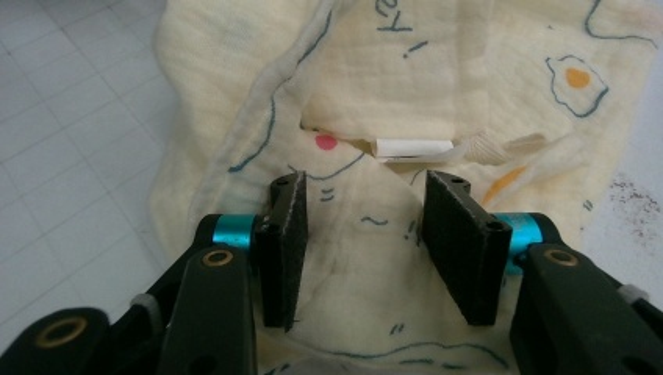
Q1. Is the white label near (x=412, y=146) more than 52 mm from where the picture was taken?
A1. yes

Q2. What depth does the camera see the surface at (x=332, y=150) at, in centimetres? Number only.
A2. 11.1

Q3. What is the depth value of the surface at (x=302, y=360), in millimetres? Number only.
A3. 83

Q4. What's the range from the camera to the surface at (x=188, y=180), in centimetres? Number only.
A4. 10.6

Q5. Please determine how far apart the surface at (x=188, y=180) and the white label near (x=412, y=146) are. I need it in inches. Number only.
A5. 2.8

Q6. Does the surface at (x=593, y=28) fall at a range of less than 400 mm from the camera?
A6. yes

